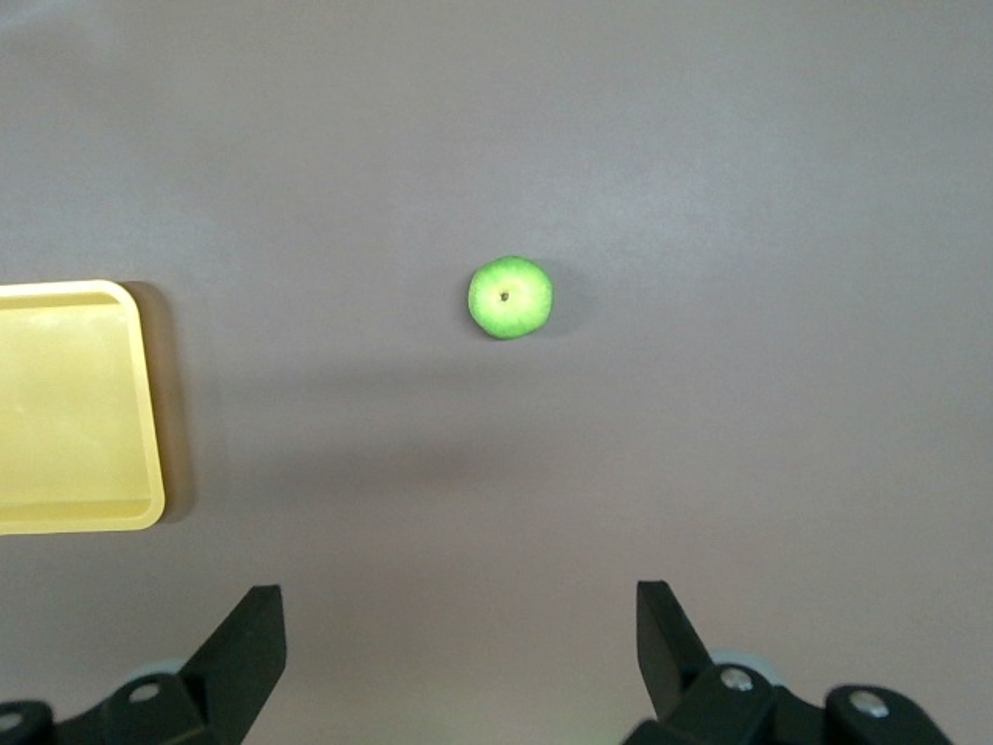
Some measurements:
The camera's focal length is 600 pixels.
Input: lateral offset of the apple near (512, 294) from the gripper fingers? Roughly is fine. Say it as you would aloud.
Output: Right by twenty-six millimetres
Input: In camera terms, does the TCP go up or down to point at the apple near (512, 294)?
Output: Up
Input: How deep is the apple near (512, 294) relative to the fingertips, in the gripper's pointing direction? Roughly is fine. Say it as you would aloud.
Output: Three hundred eighty-six millimetres
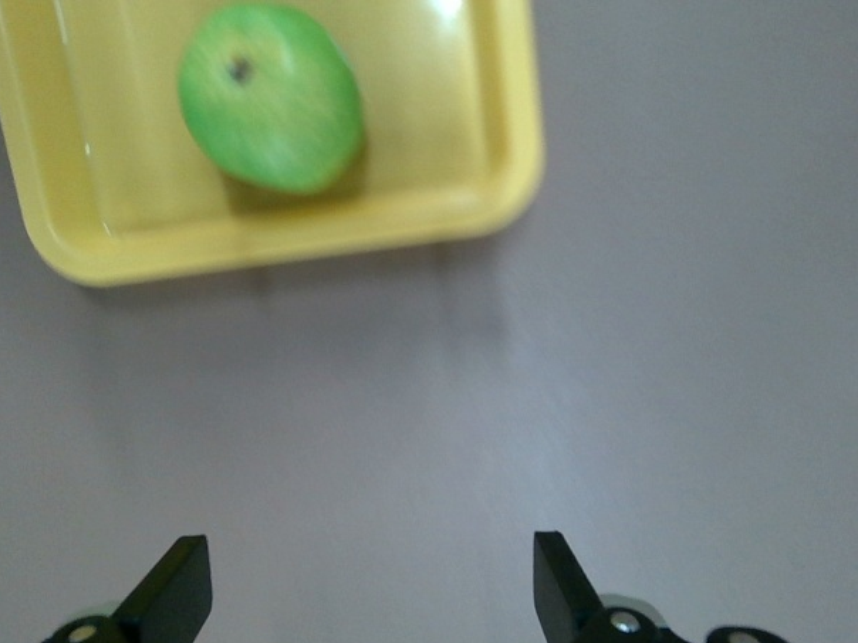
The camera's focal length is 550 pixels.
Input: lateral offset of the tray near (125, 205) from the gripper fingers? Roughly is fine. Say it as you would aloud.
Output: Left by one hundred forty-five millimetres
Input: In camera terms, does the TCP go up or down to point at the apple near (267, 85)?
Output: Up
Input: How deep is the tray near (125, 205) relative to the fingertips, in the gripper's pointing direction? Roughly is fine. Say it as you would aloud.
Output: One hundred fifty-six millimetres
